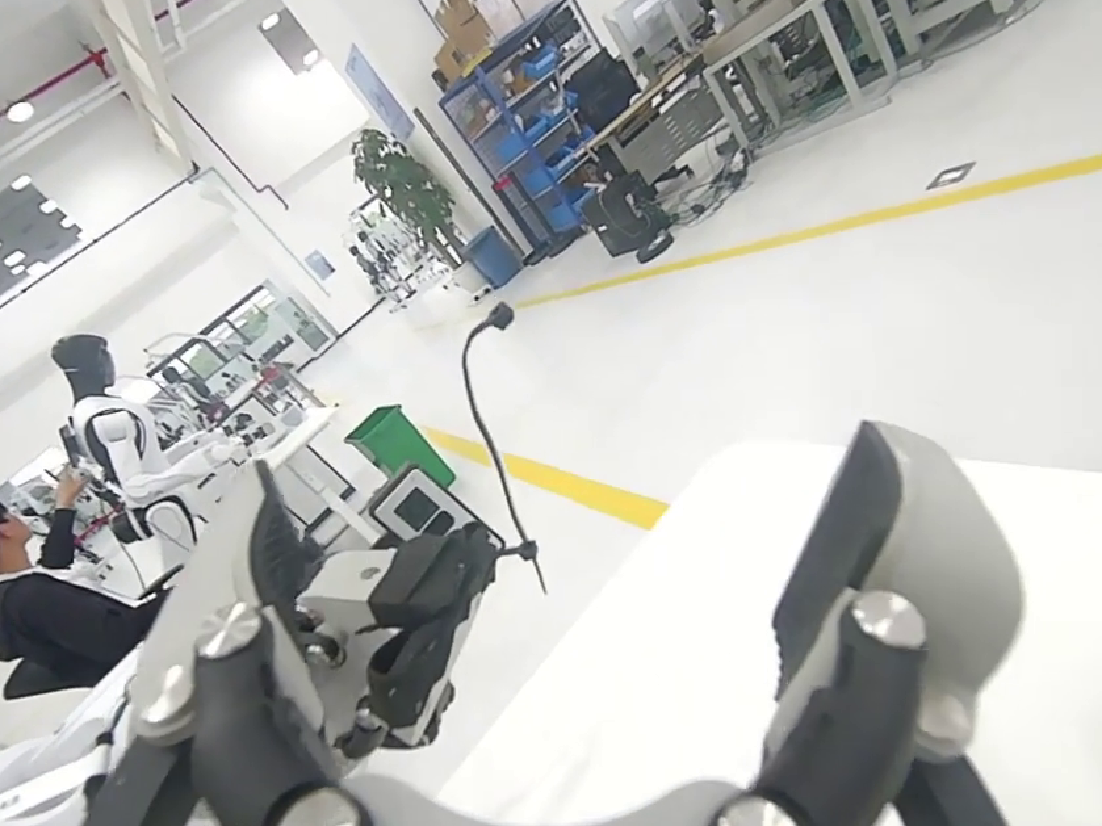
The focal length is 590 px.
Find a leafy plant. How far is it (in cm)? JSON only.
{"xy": [385, 168], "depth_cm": 522.7}
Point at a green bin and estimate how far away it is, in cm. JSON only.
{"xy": [385, 437], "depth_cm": 257.6}
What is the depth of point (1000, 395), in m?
1.260
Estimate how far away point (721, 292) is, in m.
2.522
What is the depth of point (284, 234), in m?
6.042
